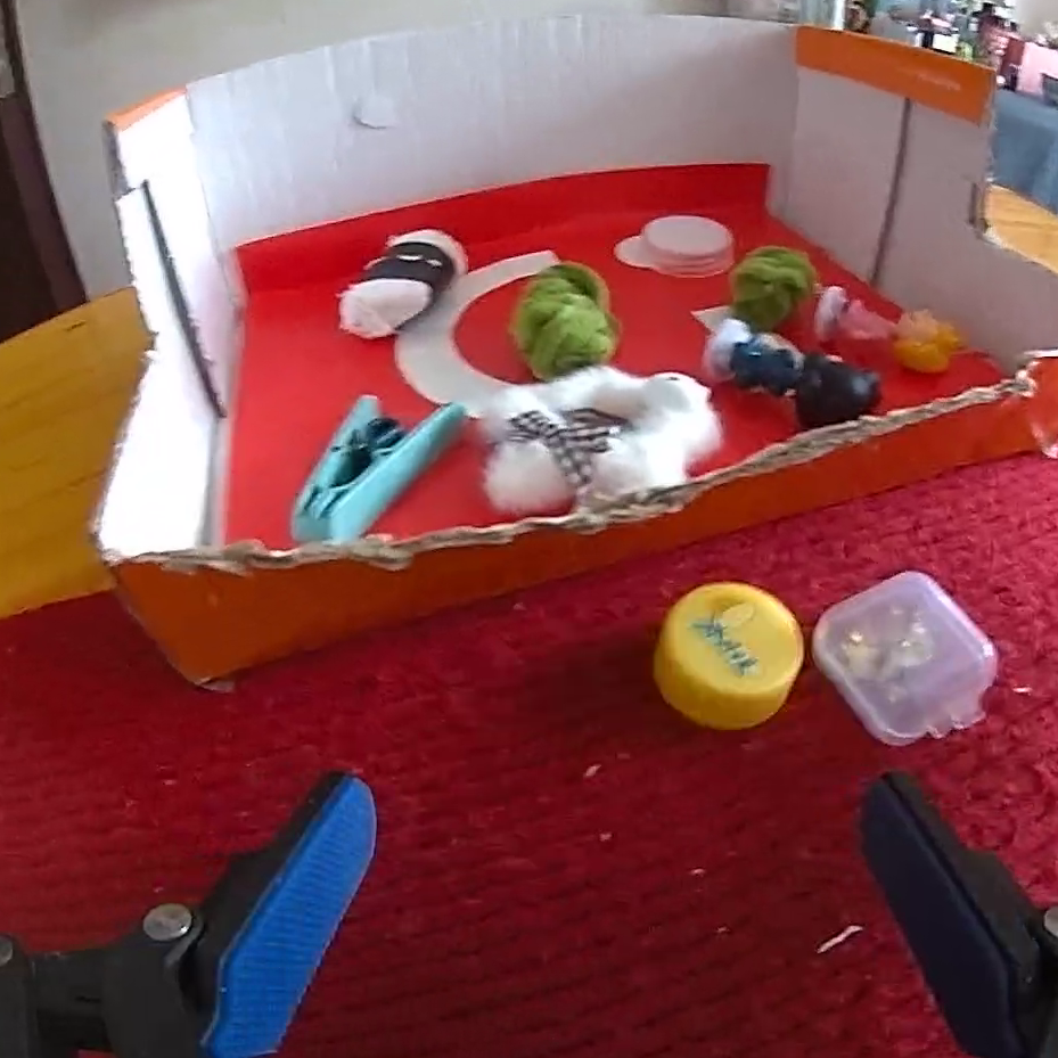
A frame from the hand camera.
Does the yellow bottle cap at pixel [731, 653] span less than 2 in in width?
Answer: Yes.
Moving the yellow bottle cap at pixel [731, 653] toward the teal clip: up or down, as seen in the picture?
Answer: Up.
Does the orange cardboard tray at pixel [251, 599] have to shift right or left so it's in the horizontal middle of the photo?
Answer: Right.
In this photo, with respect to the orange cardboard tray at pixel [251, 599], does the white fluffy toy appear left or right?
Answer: Right.
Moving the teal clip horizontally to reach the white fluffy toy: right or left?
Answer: Right.
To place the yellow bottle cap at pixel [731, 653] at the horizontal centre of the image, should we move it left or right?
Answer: Left.
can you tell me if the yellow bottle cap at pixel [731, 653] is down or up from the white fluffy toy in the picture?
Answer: Down.
